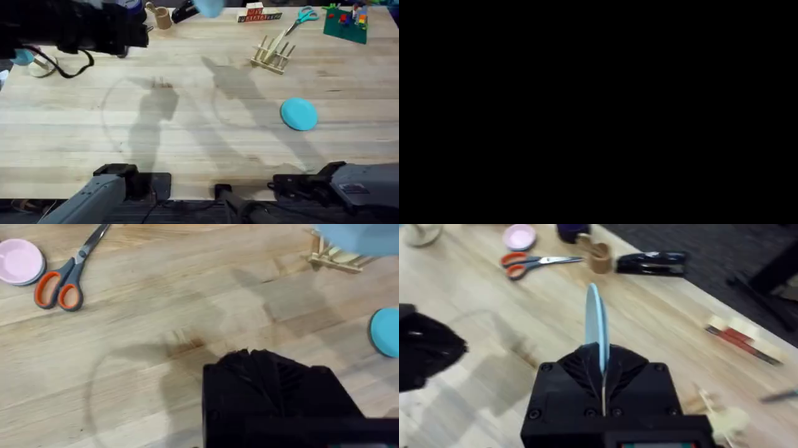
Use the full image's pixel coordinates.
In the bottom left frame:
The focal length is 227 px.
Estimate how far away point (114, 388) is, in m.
0.41
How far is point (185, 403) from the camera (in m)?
0.42
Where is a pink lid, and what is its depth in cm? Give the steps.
Location: (20, 261)
Endpoints: (23, 239), (23, 285)
Size in pixels = 285 - 239 = 46 px
Real size ≈ 8.2 cm
Distance from the camera = focal length * real size / size in pixels = 227 * 8.2 / 46 = 40.5 cm
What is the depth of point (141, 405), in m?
0.41
